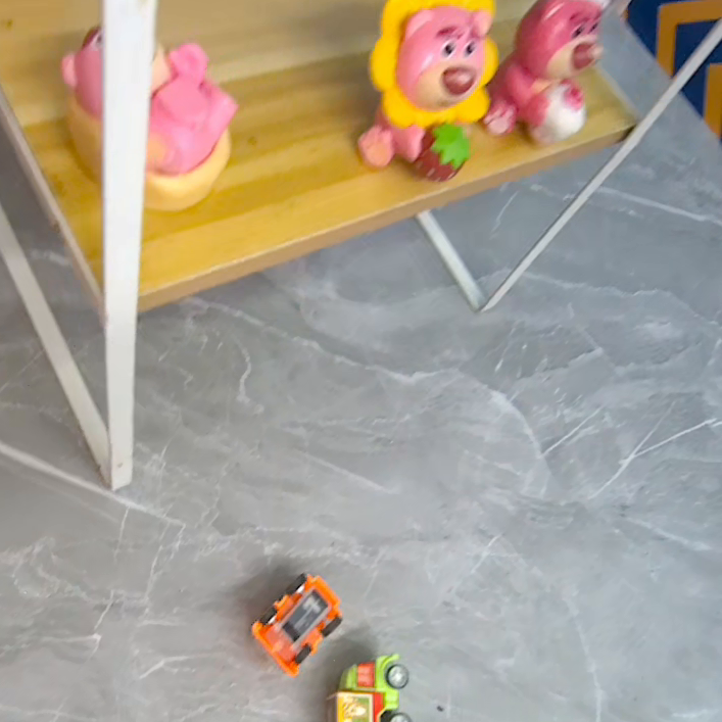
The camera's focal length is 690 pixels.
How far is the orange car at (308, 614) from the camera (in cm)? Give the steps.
Actual size ≈ 4.4 cm
Edges: (270, 654), (332, 590)
Size in pixels = √((332 - 270)² + (654 - 590)²) = 89 px
Distance = focal length · actual size / size in pixels = 690 · 4.4 / 89 = 34.1 cm
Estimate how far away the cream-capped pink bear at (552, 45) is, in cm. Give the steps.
Actual size ≈ 3.4 cm
Edges: (515, 37), (597, 55)
Size in pixels = √((597 - 515)² + (55 - 37)²) = 84 px
Distance = focal length · actual size / size in pixels = 690 · 3.4 / 84 = 27.9 cm
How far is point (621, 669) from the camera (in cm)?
40.8
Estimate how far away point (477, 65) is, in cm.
26.5
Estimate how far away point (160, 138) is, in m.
0.230
